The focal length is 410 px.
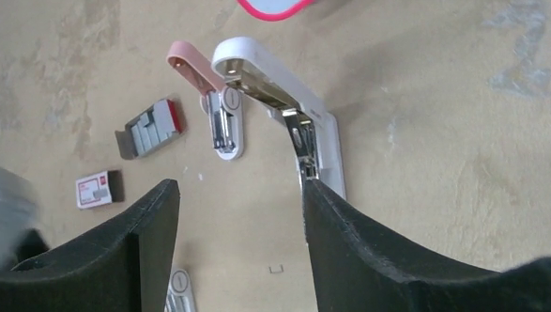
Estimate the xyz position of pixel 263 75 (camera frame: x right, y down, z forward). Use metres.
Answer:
(-0.008, -0.047, 0.239)

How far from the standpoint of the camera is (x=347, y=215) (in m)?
0.107

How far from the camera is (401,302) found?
5.8 cm

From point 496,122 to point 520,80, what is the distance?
0.028 meters

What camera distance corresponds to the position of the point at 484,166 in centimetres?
26.3

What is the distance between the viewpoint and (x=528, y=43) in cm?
24.8

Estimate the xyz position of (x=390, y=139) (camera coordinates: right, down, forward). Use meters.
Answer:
(0.081, -0.012, 0.294)

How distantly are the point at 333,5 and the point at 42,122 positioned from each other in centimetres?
45.6

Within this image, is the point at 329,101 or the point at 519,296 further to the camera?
the point at 329,101

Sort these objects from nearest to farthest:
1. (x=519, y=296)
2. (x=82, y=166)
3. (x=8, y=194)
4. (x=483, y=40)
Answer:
(x=519, y=296) → (x=8, y=194) → (x=483, y=40) → (x=82, y=166)

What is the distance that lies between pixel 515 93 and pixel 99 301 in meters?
0.262

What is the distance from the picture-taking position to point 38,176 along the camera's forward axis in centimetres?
56.6

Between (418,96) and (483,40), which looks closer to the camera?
(483,40)

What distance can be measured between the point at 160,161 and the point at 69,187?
18.5 centimetres

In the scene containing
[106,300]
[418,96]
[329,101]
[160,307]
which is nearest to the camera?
[106,300]

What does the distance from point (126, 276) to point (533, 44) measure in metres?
0.262

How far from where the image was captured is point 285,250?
0.343m

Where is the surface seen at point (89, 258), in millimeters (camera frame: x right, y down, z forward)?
(-35, 19, 74)

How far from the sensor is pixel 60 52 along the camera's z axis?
528 mm

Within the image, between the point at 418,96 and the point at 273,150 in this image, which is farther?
the point at 273,150

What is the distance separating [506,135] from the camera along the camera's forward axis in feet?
0.841

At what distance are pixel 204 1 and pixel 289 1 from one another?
128mm

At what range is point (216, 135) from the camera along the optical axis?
0.360 metres
